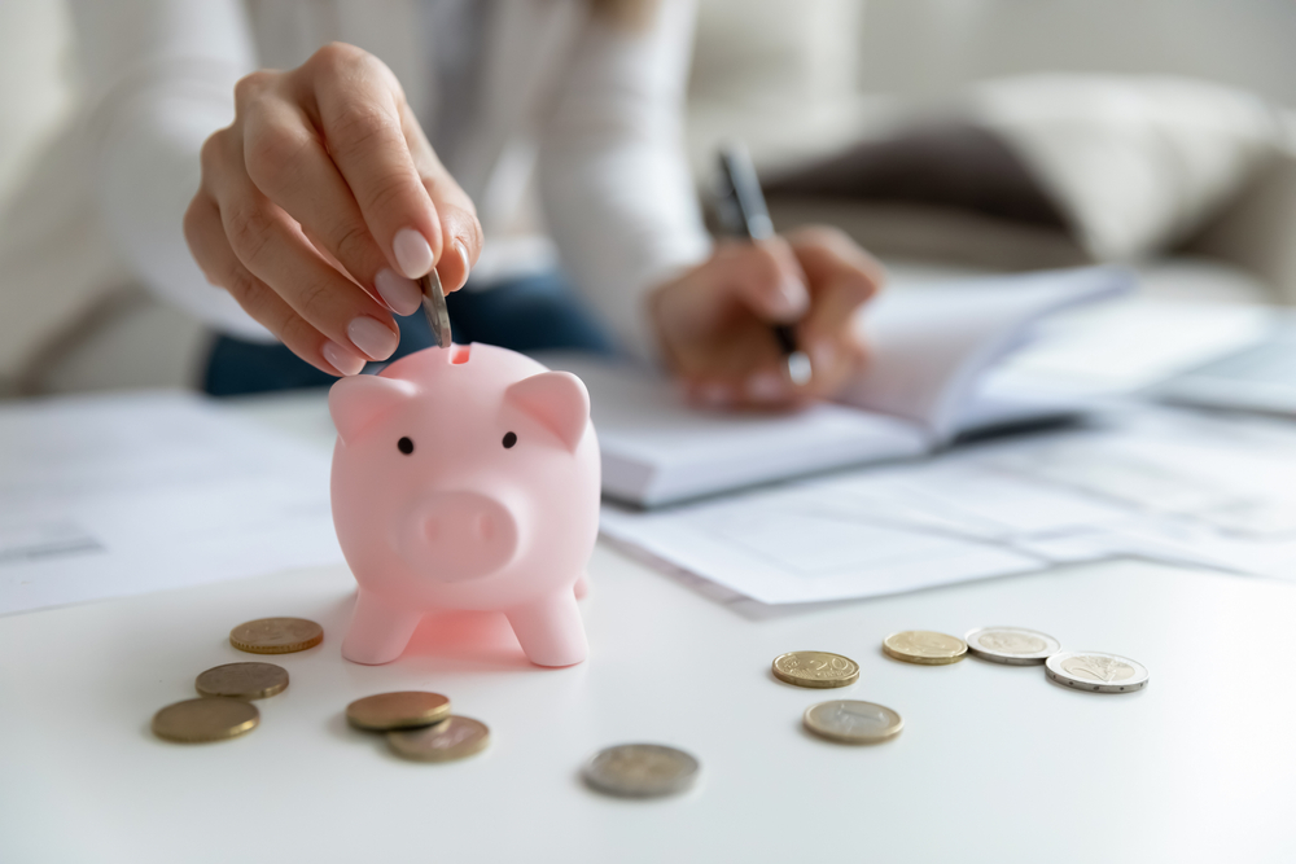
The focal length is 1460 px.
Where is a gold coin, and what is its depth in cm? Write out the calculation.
Pixel: (205, 719)
Edges: (153, 724), (259, 715)
Apparent span = sqrt((259 - 153)^2 + (724 - 715)^2) = 106 px
True span: about 2.4 cm
Depth = focal length * true span / apparent span = 1460 * 2.4 / 106 = 33.1 cm
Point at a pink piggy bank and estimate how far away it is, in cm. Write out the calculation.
Pixel: (465, 496)
Edges: (445, 349), (533, 662)
Apparent span = sqrt((533 - 445)^2 + (662 - 349)^2) = 325 px
True span: about 8.0 cm
Depth = focal length * true span / apparent span = 1460 * 8.0 / 325 = 35.9 cm
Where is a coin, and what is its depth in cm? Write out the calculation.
Pixel: (640, 771)
Edges: (581, 772), (699, 770)
Apparent span = sqrt((699 - 581)^2 + (772 - 770)^2) = 118 px
True span: about 2.6 cm
Depth = focal length * true span / apparent span = 1460 * 2.6 / 118 = 32.2 cm
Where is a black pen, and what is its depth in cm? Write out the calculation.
Pixel: (754, 226)
Edges: (726, 145), (801, 386)
Apparent span = sqrt((801 - 726)^2 + (386 - 145)^2) = 252 px
True span: about 11.2 cm
Depth = focal length * true span / apparent span = 1460 * 11.2 / 252 = 64.9 cm
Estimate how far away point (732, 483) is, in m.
0.509
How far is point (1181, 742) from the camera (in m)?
0.332
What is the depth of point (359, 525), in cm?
35.9
